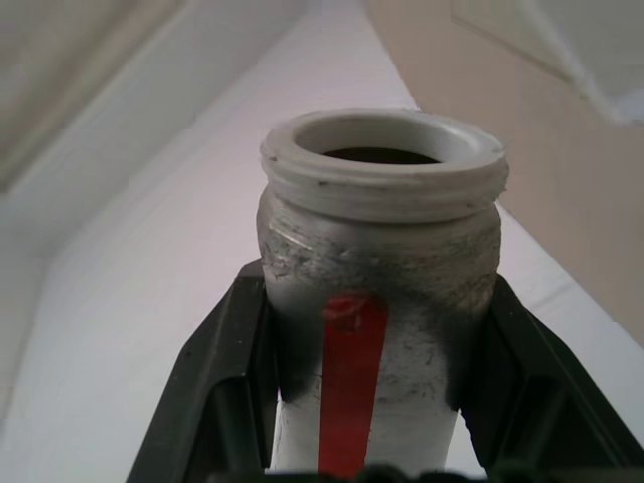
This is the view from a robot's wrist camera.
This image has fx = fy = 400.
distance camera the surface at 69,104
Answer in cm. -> 94.7 cm
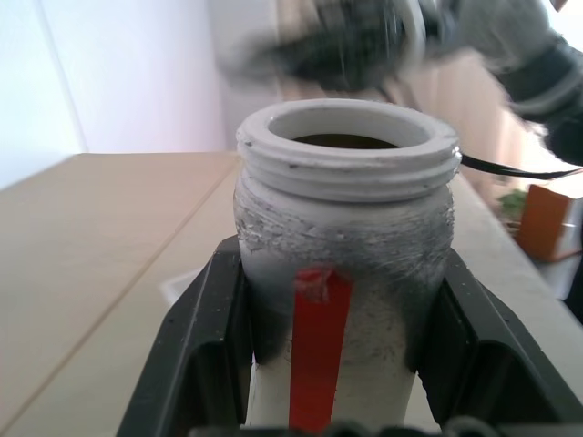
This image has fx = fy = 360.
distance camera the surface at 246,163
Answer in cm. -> 6.2 cm
